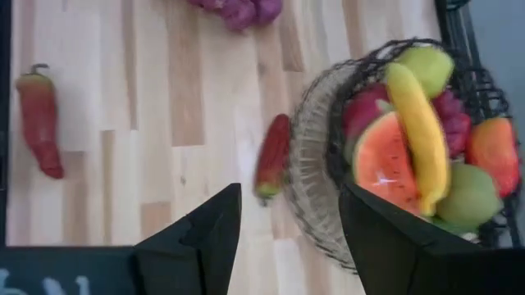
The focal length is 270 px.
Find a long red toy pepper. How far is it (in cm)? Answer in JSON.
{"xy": [35, 87], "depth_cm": 31.6}
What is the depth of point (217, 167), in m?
0.386
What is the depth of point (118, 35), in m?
0.377
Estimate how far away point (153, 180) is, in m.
0.359
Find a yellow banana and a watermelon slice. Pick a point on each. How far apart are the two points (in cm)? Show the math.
Yellow banana: at (425, 135), depth ~ 31.7 cm
Watermelon slice: at (381, 168), depth ~ 32.4 cm
Difference in the image plane ~ 6.4 cm
Depth difference = 32.4 - 31.7 = 0.7 cm
Distance = sqrt(difference in the image plane**2 + depth difference**2) = sqrt(6.4**2 + 0.7**2) = 6.4 cm
